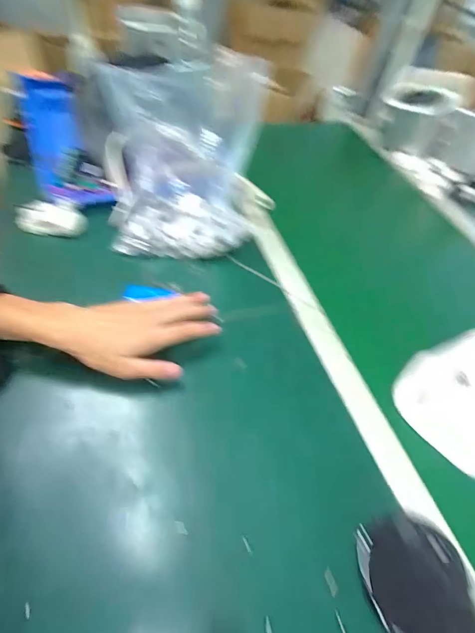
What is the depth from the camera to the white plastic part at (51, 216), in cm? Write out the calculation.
Opposite edges: (15, 216), (87, 221)
Actual size parallel to the image plane ≈ 11.4 cm
Size in the image = √((87 - 15)² + (221 - 216)²) = 72 px
Focal length ≈ 340 px
Distance = focal length · actual size / size in the image = 340 · 11.4 / 72 = 53.8 cm
